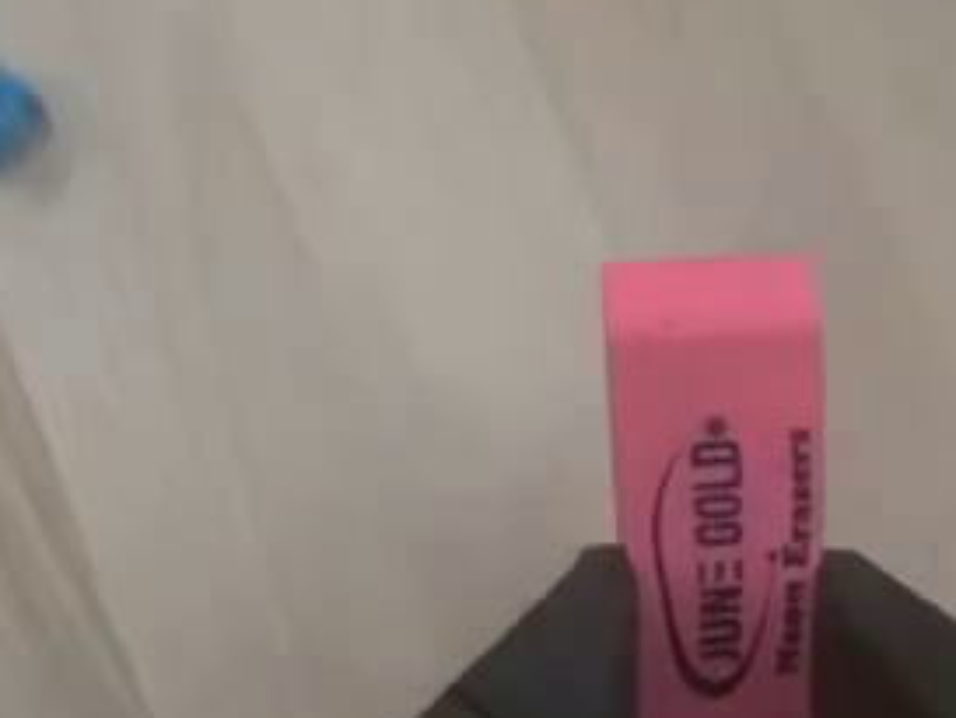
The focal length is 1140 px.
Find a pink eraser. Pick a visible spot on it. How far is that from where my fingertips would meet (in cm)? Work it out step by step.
Where the fingertips would meet: at (708, 636), depth ≈ 10.9 cm
Pink eraser: at (709, 320), depth ≈ 9.9 cm
Ahead = object depth - fingertip depth = 9.9 - 10.9 = -1.0 cm
Right of the fingertips ≈ -0.1 cm
Down from the fingertips ≈ -2.9 cm
Straight-line distance = √(ahead² + right² + down²) = √((-1.0)² + (-0.1)² + (-2.9)²) = 3.1 cm
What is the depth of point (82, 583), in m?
0.166
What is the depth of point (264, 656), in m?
0.168
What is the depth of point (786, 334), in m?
0.098
